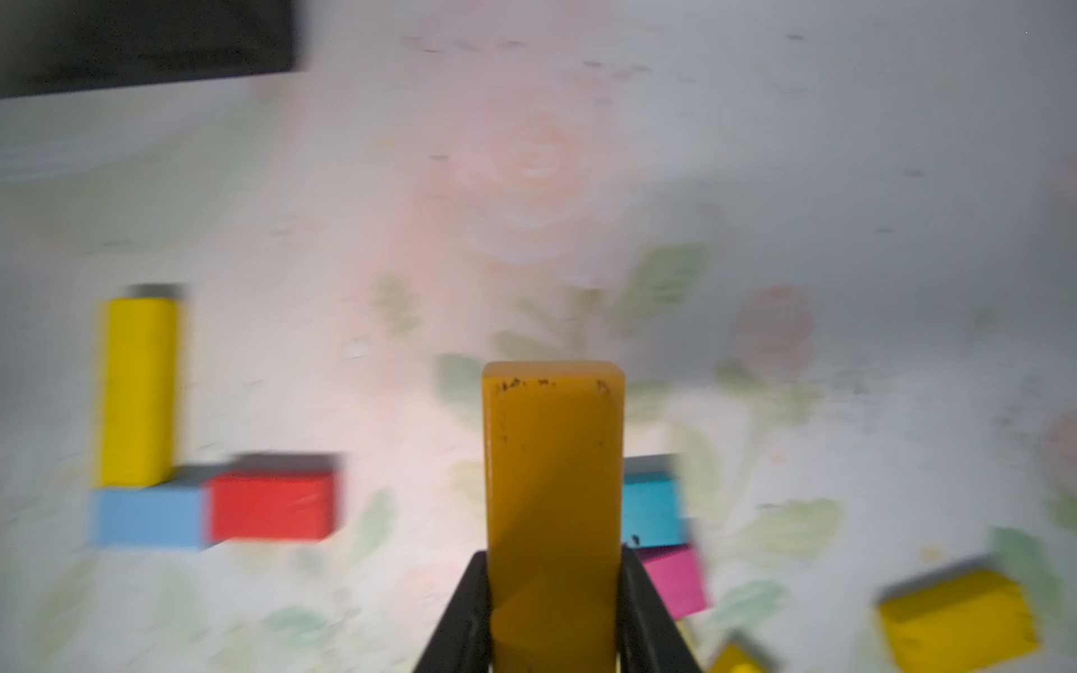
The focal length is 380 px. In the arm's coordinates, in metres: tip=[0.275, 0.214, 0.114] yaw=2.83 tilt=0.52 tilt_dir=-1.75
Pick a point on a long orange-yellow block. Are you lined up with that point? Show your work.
Long orange-yellow block: at (554, 466)
Spot straight below the gripper: (543, 561)
Gap right in the picture ≈ 0.003 m
Gap up in the picture ≈ 0.026 m
Picture right, in the arm's axes = (cos(yaw), sin(yaw)) = (cos(2.83), sin(2.83)) = (-0.952, 0.307)
Picture up, in the arm's axes = (-sin(yaw), cos(yaw)) = (-0.307, -0.952)
Move = gap right · picture right + gap up · picture up = 0.003 · (-0.952, 0.307) + 0.026 · (-0.307, -0.952) = (-0.011, -0.024) m
Goal = tip + move = (0.275, 0.214) + (-0.011, -0.024) = (0.264, 0.190) m
Distance to move = √((-0.011)² + (-0.024)²) = 0.026 m
Lined up (within 0.02 m)? 0.026 ≥ 0.02, so no
